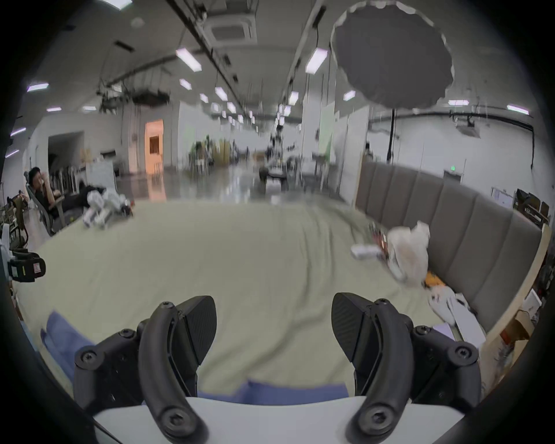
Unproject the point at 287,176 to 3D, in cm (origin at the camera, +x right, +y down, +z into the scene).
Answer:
(26.5, -126.8, 438.2)

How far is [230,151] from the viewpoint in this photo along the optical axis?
6.653m

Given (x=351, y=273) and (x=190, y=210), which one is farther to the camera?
(x=190, y=210)

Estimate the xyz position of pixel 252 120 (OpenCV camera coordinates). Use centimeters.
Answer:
(-112.1, -449.4, 634.2)

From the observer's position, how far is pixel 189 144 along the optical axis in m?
5.943

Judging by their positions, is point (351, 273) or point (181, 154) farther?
point (181, 154)

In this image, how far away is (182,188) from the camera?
3433 mm

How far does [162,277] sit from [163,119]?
7.857 meters

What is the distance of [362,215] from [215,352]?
3.226ft

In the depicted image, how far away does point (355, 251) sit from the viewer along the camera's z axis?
55.5cm

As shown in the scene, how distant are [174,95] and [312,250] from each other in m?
8.668

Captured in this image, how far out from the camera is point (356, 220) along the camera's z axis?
85.0cm

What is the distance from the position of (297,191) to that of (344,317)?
144.77 inches

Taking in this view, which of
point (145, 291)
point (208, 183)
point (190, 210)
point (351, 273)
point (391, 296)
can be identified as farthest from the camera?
point (208, 183)

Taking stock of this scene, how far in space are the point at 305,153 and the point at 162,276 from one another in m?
5.767

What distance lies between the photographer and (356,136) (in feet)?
8.133

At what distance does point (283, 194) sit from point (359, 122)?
6.681 feet

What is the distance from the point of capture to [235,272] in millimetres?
438

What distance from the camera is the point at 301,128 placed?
5211mm

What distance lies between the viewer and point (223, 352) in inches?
9.00

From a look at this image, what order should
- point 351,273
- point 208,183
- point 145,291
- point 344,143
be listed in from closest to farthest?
point 145,291 → point 351,273 → point 344,143 → point 208,183

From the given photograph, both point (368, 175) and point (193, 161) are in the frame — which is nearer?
point (368, 175)

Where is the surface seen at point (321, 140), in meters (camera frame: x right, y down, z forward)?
(1.137, -2.127, 3.842)
